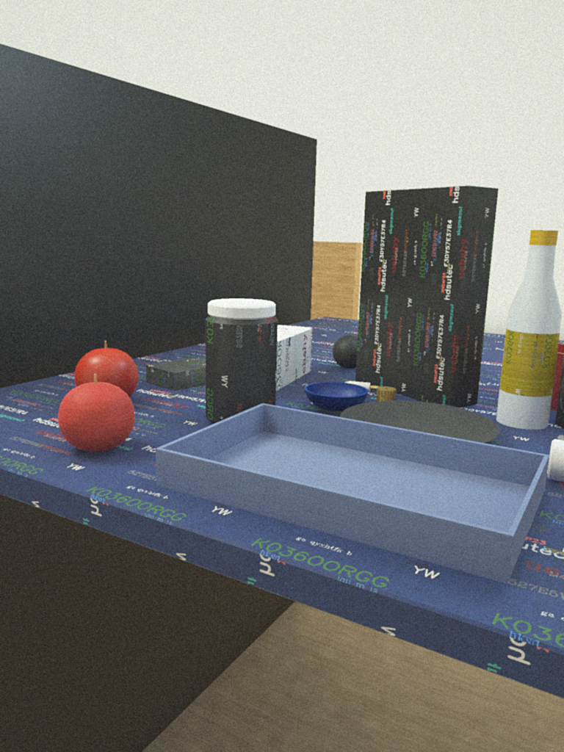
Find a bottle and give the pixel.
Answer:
(532, 340)

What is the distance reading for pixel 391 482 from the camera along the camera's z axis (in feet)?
1.843

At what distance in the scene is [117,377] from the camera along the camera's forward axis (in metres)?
0.758

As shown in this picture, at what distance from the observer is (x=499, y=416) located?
2.507 ft

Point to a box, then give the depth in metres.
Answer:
[177, 374], 0.870 metres

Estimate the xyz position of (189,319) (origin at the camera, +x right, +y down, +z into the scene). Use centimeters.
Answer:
(-19.0, -11.6, 127.7)

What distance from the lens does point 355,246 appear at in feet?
12.427

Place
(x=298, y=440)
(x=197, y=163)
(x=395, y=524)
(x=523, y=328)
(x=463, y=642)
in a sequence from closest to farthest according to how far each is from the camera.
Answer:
1. (x=463, y=642)
2. (x=395, y=524)
3. (x=298, y=440)
4. (x=523, y=328)
5. (x=197, y=163)

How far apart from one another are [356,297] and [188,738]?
114.64 inches

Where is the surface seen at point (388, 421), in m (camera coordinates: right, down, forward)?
(0.128, 0.054, 0.743)

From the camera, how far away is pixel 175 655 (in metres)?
1.395

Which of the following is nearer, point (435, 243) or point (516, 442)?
point (516, 442)

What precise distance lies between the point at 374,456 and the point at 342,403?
15.3cm

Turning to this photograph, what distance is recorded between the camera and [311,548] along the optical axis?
446 millimetres

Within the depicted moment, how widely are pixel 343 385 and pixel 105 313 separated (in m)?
0.471

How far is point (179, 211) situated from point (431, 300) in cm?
59.7

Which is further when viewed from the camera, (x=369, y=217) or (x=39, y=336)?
(x=39, y=336)

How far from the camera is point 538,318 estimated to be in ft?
2.327

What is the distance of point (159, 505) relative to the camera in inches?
20.02
